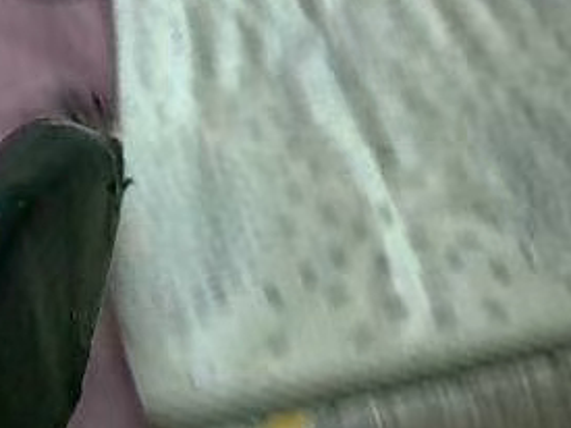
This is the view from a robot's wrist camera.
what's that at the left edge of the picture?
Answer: it's a dark, rounded object, maybe one of the gripper's fingers.
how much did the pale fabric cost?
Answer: can't tell from a photo
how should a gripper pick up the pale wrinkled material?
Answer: pinch a fold gently and lift slowly
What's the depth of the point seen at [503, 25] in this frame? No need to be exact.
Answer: 419 mm
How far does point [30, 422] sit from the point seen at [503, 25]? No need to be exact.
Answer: 383 mm
